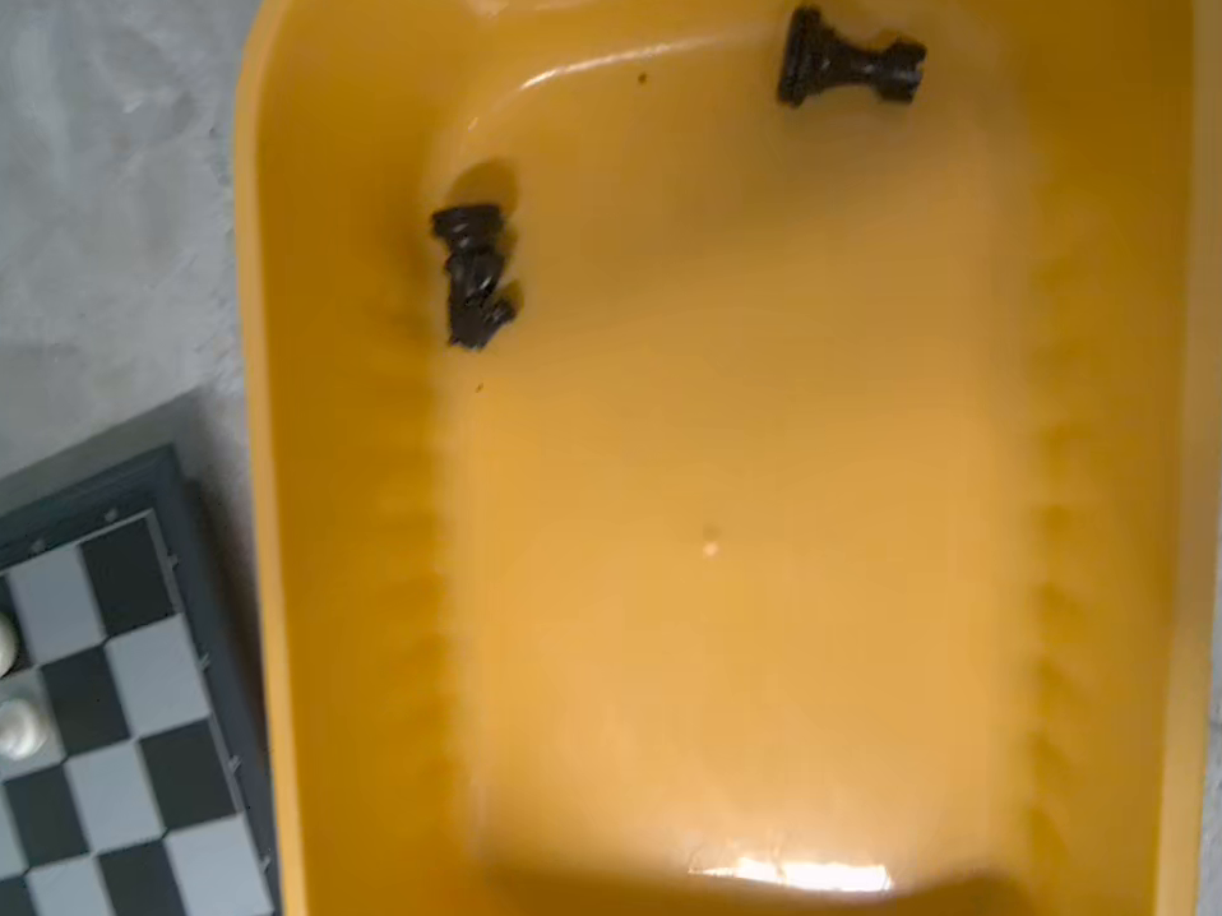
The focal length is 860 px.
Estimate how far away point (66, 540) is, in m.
0.244
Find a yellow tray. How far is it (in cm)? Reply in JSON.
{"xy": [269, 471], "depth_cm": 17.1}
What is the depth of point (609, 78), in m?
0.204
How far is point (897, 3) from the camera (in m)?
0.181
